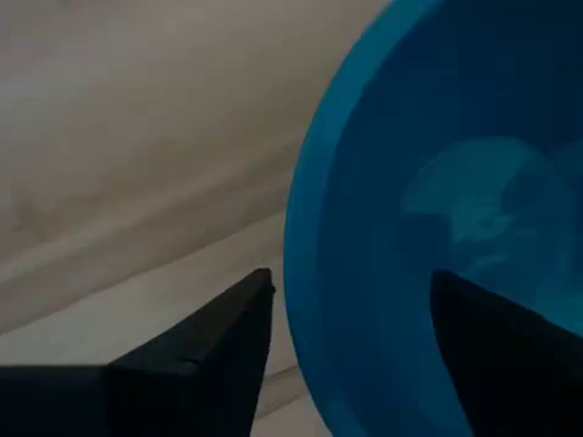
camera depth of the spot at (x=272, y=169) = 148 mm.
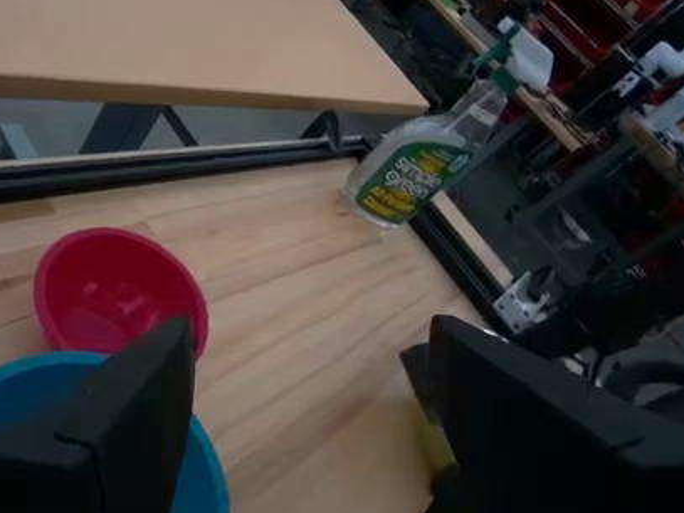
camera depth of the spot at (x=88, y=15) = 514 mm.
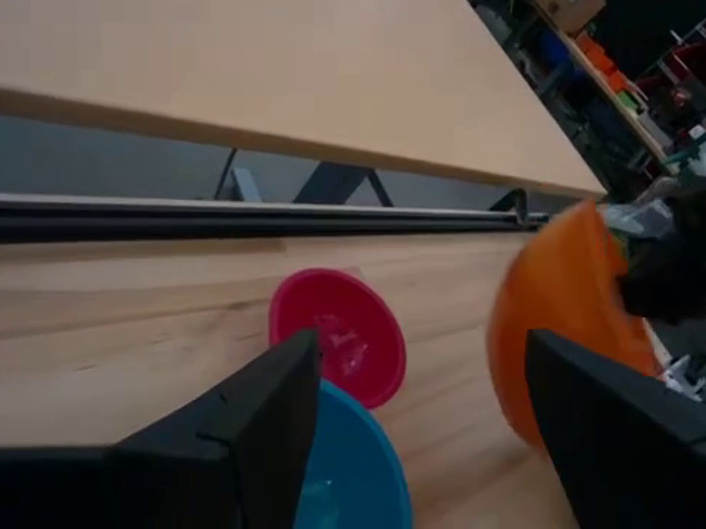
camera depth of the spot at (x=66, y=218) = 335 mm.
